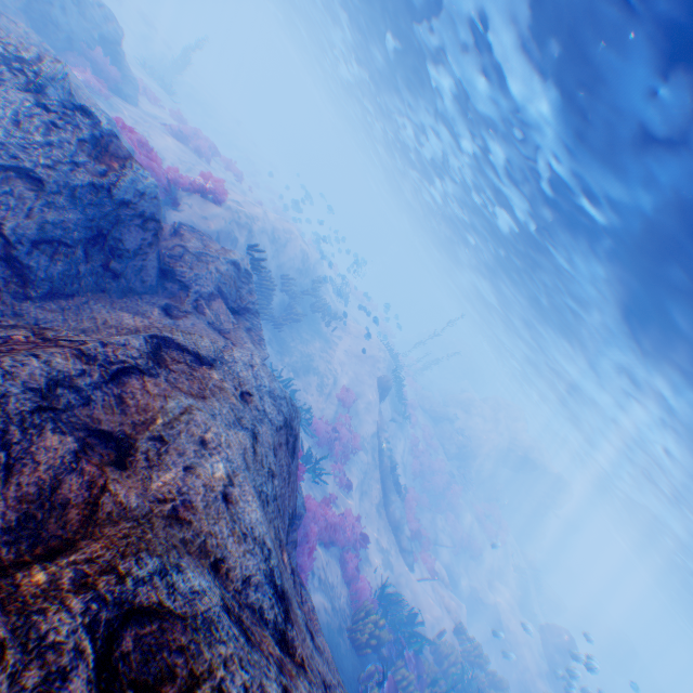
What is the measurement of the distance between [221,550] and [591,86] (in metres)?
11.7

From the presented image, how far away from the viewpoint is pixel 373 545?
14.0 meters

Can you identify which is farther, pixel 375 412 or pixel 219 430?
pixel 375 412

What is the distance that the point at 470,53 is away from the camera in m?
11.9

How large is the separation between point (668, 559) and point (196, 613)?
4438cm

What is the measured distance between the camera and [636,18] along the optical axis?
6445 mm

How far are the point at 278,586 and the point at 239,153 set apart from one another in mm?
47750

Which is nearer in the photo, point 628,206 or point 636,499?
point 628,206

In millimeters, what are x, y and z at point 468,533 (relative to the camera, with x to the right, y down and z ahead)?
(9454, 14496, 26891)

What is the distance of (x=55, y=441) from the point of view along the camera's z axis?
234cm

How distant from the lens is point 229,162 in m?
22.2

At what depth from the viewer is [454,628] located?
48.2 ft

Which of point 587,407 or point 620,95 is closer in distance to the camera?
point 620,95

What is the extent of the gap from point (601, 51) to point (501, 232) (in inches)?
489

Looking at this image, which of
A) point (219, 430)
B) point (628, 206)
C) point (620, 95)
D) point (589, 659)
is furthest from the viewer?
point (589, 659)

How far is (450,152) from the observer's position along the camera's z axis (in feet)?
63.0

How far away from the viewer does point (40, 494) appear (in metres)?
2.13

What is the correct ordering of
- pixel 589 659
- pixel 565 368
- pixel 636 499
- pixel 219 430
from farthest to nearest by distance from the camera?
pixel 636 499 → pixel 565 368 → pixel 589 659 → pixel 219 430

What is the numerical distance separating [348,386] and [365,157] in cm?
4705

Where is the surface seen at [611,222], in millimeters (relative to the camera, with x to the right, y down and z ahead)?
(8041, -3765, 10523)

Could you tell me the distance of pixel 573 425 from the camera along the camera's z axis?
108 ft

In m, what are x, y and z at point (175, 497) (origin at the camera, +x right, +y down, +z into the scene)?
(-1.24, 1.10, 2.51)

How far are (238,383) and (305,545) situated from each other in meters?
5.88
